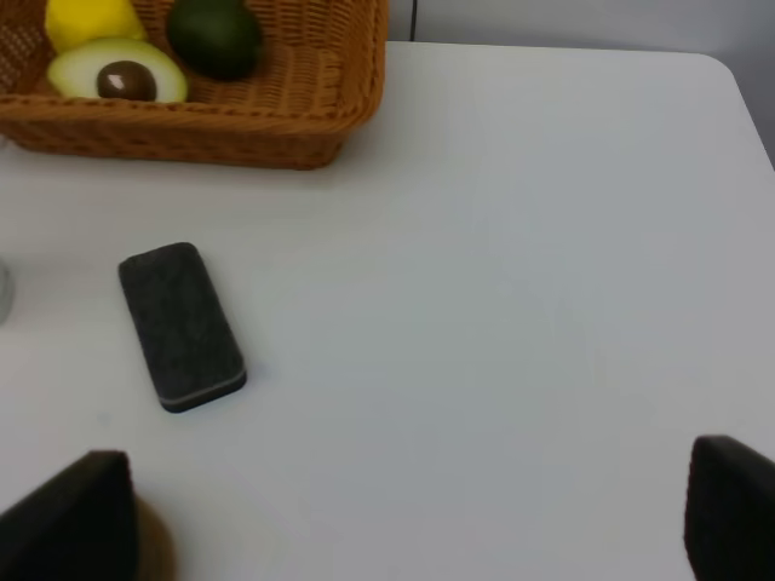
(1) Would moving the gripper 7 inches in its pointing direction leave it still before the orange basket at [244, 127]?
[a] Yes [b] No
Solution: [a] Yes
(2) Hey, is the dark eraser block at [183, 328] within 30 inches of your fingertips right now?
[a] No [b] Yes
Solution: [b] Yes
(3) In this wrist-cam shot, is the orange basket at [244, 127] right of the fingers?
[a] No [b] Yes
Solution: [a] No
